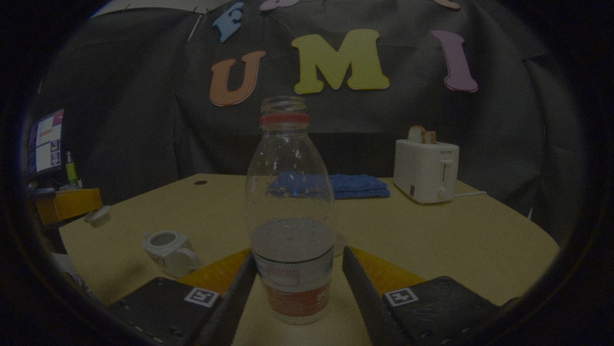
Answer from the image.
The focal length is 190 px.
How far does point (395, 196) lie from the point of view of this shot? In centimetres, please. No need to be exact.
47 cm.
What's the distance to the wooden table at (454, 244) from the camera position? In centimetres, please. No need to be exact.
22 cm.
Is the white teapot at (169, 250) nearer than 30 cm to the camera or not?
Yes.
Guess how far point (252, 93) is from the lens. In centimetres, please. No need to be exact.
72 cm.
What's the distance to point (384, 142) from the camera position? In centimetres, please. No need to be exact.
60 cm.
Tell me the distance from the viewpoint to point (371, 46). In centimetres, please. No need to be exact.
52 cm.
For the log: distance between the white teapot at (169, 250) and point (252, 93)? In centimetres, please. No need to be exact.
73 cm.
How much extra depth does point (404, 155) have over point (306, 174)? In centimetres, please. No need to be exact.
38 cm.
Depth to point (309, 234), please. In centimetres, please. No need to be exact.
11 cm.
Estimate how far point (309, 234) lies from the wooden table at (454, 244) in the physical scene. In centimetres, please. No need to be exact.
28 cm.
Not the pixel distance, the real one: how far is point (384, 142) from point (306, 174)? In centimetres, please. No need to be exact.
57 cm.
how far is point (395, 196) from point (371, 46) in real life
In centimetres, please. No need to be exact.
58 cm.
